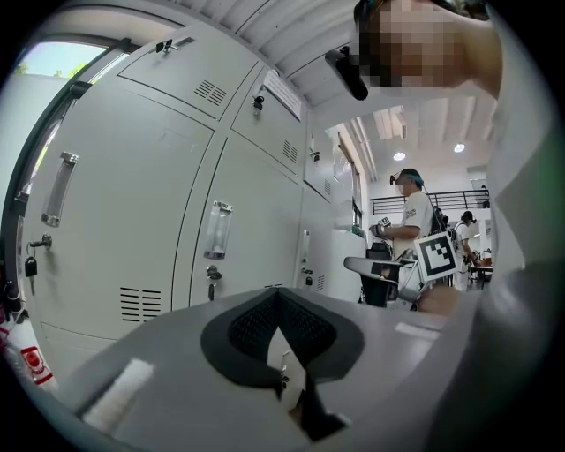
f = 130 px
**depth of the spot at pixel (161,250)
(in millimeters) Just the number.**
161

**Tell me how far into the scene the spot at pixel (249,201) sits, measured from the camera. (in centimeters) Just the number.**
28.6

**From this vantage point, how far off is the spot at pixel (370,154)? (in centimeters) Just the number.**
390.8

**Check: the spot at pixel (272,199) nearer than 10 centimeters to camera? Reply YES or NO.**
NO

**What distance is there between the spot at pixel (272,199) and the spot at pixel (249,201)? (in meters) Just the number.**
0.070

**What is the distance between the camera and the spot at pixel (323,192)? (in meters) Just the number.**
0.562

